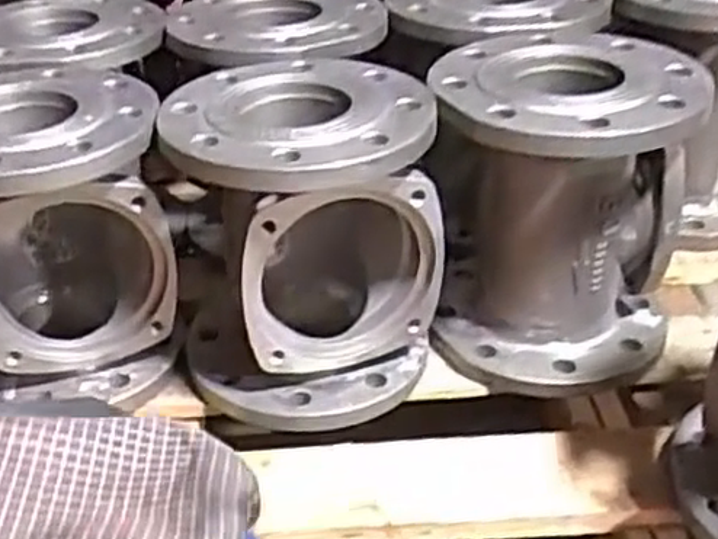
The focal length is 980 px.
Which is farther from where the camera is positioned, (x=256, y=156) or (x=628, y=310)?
(x=628, y=310)

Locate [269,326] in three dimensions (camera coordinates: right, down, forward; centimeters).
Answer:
(-6.6, 4.1, 71.0)

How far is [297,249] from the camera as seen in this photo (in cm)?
80.2

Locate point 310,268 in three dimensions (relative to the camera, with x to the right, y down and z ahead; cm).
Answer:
(-4.1, -0.1, 81.0)

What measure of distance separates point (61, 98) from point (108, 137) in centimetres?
9.0

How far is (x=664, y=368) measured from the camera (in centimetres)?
79.1

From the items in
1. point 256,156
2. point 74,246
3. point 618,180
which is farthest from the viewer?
point 74,246

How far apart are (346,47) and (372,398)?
289 millimetres

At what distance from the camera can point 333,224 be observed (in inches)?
31.08

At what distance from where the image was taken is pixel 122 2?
0.93 metres

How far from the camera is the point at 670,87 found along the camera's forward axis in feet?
2.27

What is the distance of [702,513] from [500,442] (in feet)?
0.47

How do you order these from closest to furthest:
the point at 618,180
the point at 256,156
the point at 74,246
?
the point at 256,156, the point at 618,180, the point at 74,246

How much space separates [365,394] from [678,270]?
341mm

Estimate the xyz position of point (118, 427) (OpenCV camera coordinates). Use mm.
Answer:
(-67, 44, 265)

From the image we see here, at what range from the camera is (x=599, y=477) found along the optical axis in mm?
686

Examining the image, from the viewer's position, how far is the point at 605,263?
0.76 meters

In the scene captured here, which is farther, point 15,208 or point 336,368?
point 336,368

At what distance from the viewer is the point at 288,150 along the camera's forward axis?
2.087ft

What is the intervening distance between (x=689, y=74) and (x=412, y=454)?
32.6 cm

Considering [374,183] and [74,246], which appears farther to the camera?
[74,246]

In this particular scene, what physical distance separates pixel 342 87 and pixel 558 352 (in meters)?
0.27

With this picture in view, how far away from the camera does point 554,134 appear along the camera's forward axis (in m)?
0.66
